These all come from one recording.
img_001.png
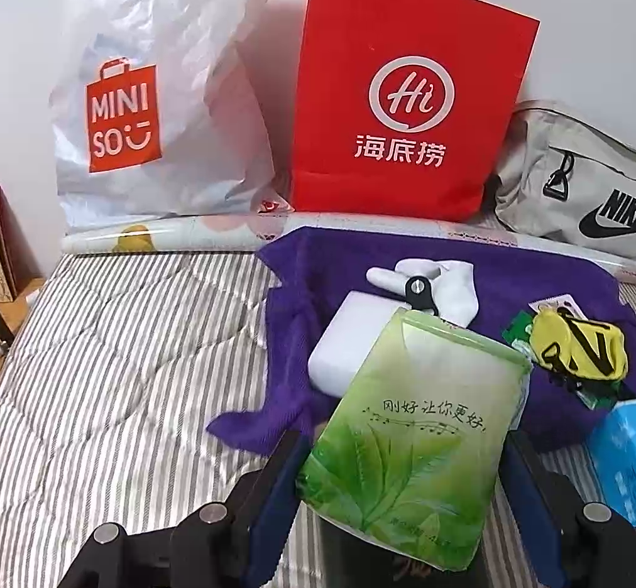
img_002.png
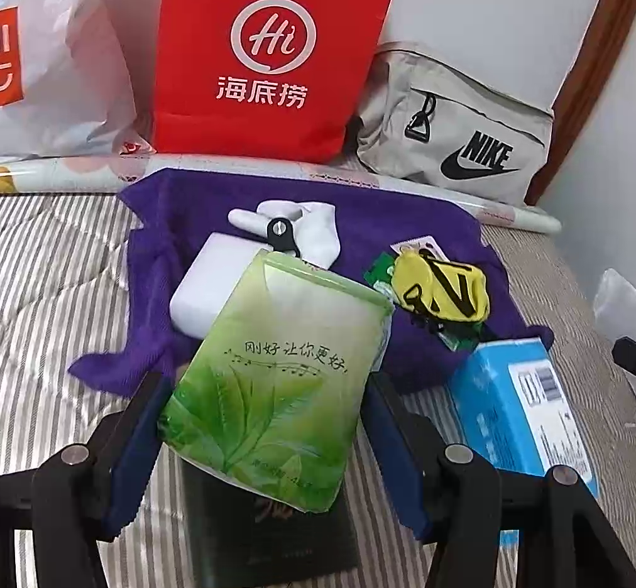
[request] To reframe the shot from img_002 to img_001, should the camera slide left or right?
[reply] left
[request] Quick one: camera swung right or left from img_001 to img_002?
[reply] right
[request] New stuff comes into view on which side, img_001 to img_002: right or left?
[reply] right
